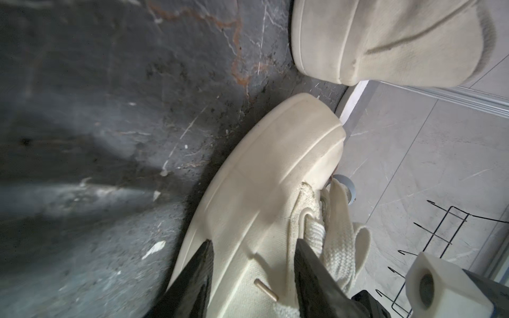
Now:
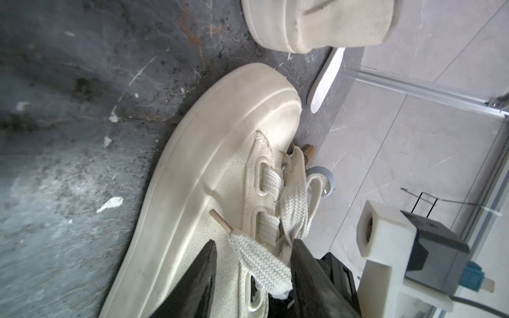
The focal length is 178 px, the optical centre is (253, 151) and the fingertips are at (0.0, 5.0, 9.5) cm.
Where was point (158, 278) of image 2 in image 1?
out of view
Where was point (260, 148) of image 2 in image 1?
[305, 199]
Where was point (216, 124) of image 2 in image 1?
[259, 178]
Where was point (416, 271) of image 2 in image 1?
out of view
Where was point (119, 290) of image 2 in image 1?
out of view
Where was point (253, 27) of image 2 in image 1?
[300, 59]
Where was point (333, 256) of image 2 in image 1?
[369, 295]
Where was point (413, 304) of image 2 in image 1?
out of view
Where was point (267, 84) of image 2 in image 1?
[315, 125]
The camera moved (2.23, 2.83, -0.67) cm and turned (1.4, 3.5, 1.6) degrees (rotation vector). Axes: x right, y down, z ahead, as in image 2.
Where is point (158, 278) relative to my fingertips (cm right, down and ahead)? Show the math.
Same point in image 1: out of view, so can't triangulate
Depth: about 10.4 cm
Right of the camera: about -5.6 cm
Down from the camera: about 6.9 cm
Offset = (right, down, depth) - fingertips = (-5.6, 6.9, 10.4) - (0.0, 5.0, 9.5) = (-5.6, 1.9, 0.9) cm
Between the fingers? no
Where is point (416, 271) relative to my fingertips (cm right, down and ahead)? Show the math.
Same point in image 1: out of view, so can't triangulate
Depth: about 9.8 cm
Right of the camera: about 8.9 cm
Down from the camera: about 6.2 cm
Offset = (right, down, depth) - fingertips = (8.9, 6.2, 9.8) - (0.0, 5.0, 9.5) = (8.9, 1.2, 0.3) cm
Between the fingers? no
